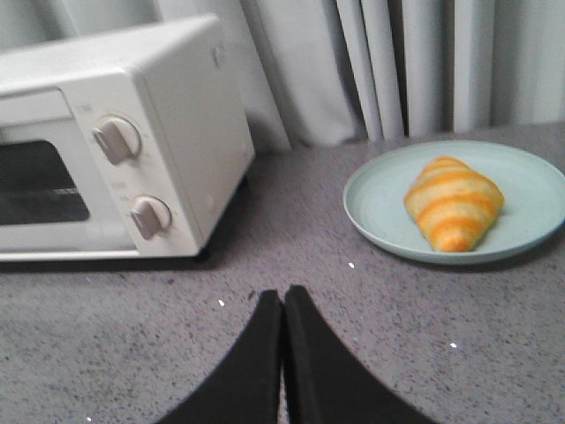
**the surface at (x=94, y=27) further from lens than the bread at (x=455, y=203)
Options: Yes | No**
Yes

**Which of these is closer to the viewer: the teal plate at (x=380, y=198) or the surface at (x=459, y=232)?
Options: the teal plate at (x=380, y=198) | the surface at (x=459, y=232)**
the surface at (x=459, y=232)

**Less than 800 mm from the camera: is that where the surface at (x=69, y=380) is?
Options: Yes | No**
Yes

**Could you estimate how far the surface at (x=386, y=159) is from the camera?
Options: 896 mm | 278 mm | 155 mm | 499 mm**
499 mm

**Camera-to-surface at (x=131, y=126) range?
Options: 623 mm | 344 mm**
344 mm

